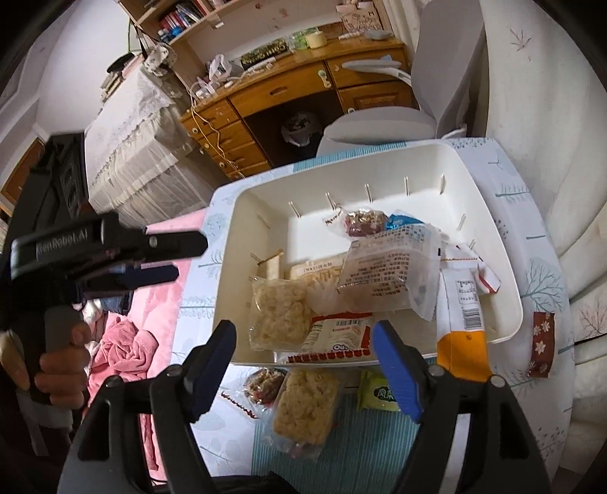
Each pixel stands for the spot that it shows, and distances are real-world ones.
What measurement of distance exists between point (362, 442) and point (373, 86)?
3.759 ft

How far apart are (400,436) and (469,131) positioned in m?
0.676

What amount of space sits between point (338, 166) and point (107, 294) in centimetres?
30.6

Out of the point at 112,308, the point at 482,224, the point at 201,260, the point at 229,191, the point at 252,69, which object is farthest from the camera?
the point at 252,69

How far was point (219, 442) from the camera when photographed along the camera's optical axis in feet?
0.845

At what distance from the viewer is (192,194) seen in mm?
1394

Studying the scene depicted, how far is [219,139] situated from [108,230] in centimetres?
129.6

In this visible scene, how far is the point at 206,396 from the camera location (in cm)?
7.3

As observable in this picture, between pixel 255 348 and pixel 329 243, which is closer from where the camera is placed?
pixel 255 348

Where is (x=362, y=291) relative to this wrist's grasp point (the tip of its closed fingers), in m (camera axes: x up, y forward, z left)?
(0.008, 0.088, -0.055)

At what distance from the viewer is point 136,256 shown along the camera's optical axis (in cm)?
10.1

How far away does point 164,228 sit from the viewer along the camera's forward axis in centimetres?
82.5

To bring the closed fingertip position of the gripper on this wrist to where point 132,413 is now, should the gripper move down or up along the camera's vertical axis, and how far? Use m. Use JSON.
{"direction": "down", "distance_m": 0.022}

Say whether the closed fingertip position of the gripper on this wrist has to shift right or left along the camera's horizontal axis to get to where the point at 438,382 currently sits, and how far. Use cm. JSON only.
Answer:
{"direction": "right", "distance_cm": 4.7}

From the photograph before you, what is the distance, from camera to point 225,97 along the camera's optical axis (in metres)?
0.880

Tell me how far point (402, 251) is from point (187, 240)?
0.573ft

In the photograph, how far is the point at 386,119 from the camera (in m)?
0.715

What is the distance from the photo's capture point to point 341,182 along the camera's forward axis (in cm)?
31.4

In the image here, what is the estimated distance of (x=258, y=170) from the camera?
4.358 feet

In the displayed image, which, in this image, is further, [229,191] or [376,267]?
[229,191]

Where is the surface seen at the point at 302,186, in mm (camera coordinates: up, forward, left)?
(109, 326, 3)

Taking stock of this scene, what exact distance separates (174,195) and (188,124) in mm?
579

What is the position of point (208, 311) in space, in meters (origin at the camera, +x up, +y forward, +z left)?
(-0.085, 0.373, 0.166)

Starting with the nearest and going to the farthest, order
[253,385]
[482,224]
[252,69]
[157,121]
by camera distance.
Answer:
[482,224] → [253,385] → [252,69] → [157,121]

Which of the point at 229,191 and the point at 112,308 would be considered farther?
the point at 112,308

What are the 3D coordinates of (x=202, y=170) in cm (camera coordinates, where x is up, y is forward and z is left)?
(58.1, 130.8, 65.1)

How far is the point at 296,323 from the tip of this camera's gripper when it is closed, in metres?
0.121
